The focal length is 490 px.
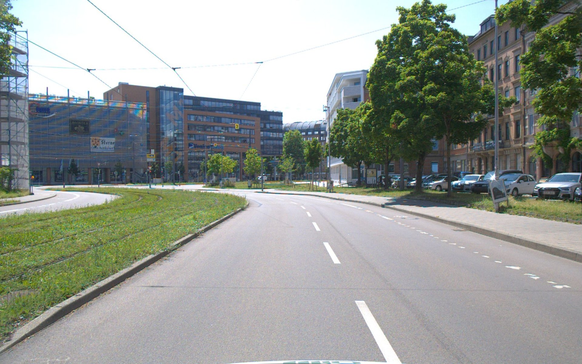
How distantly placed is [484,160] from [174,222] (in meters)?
55.6

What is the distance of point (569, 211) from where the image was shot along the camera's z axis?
17.6 m

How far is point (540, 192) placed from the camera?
24.2 m

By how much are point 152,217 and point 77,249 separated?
26.7 ft

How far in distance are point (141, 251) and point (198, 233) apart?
349cm

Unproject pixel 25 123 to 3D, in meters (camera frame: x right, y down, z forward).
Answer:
(-24.92, -4.84, 45.11)

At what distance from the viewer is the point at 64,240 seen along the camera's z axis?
12.1m

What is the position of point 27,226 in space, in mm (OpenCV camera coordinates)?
(-8437, 1422, 15409)

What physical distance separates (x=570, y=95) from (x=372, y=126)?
58.3 feet

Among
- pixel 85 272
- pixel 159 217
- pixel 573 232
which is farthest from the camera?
pixel 159 217

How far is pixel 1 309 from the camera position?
543 cm

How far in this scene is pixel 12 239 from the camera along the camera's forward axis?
447 inches

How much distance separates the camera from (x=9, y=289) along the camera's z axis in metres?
6.63

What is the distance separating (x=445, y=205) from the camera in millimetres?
26422

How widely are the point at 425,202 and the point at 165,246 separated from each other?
74.7 ft

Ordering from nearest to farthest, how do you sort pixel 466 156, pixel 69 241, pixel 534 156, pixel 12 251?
1. pixel 12 251
2. pixel 69 241
3. pixel 534 156
4. pixel 466 156

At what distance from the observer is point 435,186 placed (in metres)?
43.3

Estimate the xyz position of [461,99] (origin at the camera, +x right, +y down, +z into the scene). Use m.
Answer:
(8.87, -4.04, 26.26)

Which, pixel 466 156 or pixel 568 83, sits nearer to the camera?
pixel 568 83

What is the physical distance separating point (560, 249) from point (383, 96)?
23020 mm

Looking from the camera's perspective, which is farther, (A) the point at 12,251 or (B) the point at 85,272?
(A) the point at 12,251

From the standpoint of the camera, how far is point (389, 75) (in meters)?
31.8
